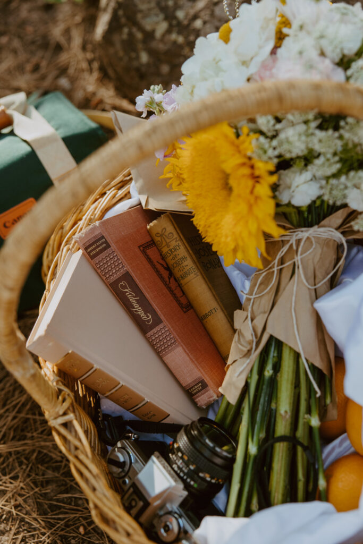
Question: how wide would u say the camera lens is
Measure in millimeters.
Answer: about 65 mm

Question: Ranking the lens focus ring and the leather-bound book @ 155,300 by distance from the camera, which comes out farther?
Answer: the leather-bound book

Question: The orange fruit @ 342,406 is how far from the camera? Measure in millimeters.
Answer: about 506 mm

Question: longest dimension the orange fruit @ 342,406
Measure in millimeters.
Answer: about 73 mm

